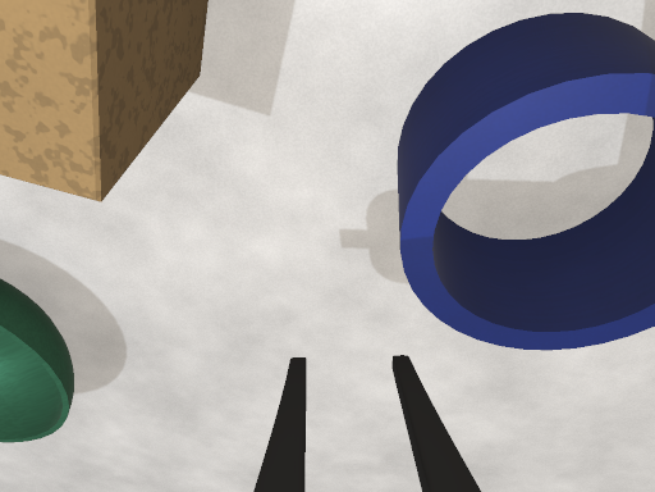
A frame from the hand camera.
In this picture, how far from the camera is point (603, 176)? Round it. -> Its depth is about 18 cm.
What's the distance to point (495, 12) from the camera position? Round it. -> The camera is 15 cm from point (495, 12).
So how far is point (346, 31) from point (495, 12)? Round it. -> Just about 4 cm.
